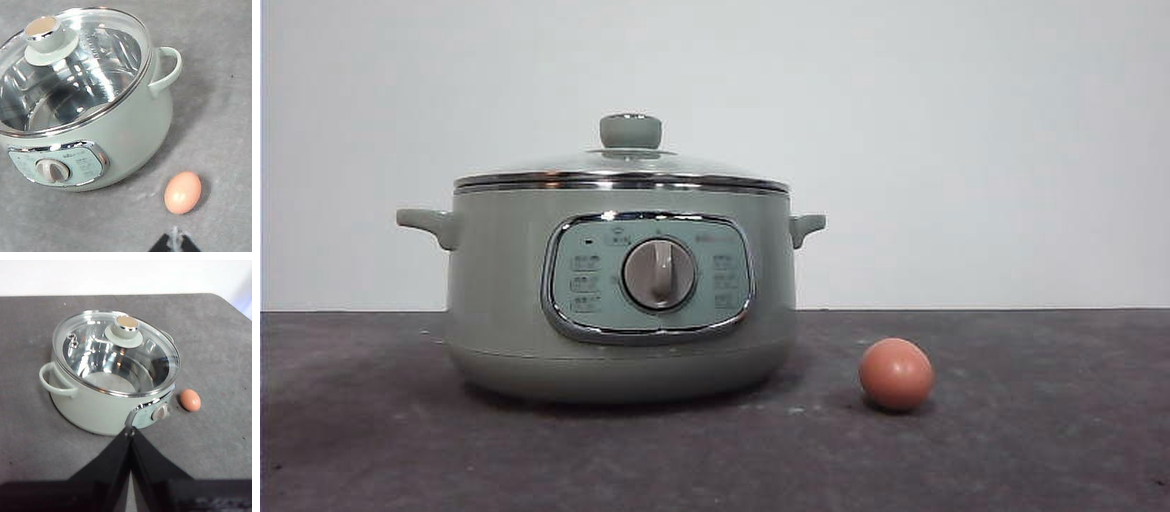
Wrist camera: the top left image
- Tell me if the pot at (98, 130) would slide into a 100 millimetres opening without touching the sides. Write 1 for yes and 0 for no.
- 0
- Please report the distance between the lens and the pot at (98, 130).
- 422 millimetres
